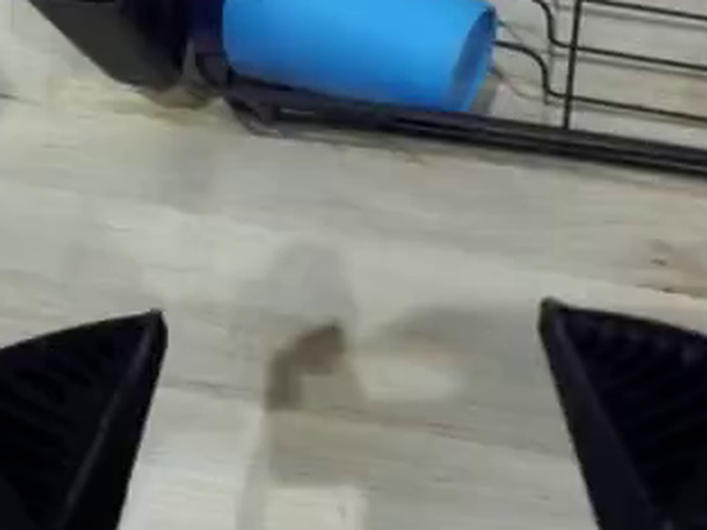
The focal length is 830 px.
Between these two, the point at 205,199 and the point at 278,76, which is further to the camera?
the point at 205,199

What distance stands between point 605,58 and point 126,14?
0.26m

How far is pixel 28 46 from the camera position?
44.6cm

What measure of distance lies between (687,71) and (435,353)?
0.20 m

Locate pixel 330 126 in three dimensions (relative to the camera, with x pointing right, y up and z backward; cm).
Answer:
(-1.2, 7.4, -44.0)

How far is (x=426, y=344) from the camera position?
427 millimetres

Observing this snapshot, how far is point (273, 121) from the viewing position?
0.44m

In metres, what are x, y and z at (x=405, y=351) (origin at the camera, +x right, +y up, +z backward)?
(0.027, -0.044, -0.426)

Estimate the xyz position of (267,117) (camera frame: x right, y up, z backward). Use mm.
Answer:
(-45, 78, -435)

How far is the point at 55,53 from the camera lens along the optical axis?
445 millimetres

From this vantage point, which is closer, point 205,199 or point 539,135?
point 539,135

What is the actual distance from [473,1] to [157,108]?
186mm

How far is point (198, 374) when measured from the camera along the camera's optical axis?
0.42 m

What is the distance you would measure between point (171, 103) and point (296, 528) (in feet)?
0.76

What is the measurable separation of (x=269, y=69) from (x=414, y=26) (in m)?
0.07

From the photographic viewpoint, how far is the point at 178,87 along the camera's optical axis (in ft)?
1.45

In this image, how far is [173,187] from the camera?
437 mm

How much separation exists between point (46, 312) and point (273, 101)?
16.7 cm

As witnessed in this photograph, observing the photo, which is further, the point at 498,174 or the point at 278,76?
the point at 498,174

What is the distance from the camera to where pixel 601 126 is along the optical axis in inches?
17.32

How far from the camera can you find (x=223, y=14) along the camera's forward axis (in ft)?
1.16
